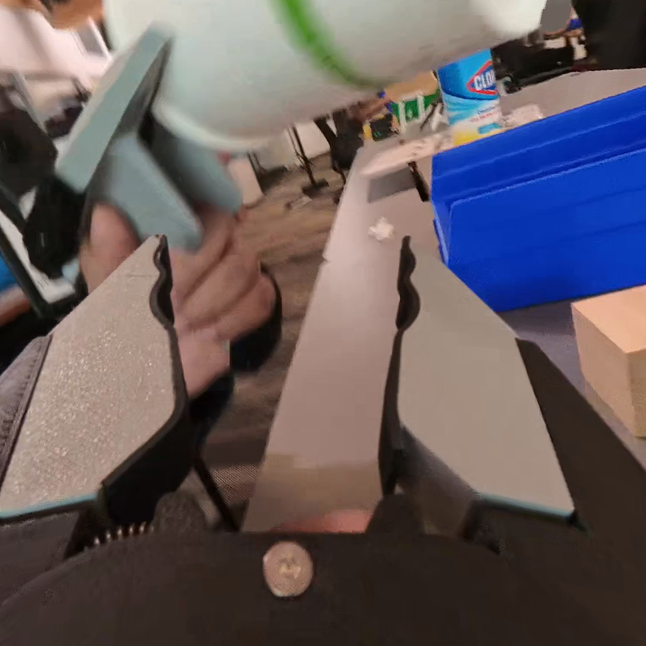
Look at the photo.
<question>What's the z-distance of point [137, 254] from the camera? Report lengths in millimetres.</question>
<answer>Its depth is about 111 mm.</answer>
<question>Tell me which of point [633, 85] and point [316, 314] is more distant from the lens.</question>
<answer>It's point [633, 85].</answer>
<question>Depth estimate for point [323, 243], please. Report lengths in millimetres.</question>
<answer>That's 3342 mm.</answer>
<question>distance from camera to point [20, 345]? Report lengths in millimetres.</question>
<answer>Estimated at 1200 mm.</answer>
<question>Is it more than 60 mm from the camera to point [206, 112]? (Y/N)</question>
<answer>Y.</answer>
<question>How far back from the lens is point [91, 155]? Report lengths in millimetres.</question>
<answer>Point [91, 155] sits about 132 mm away.</answer>
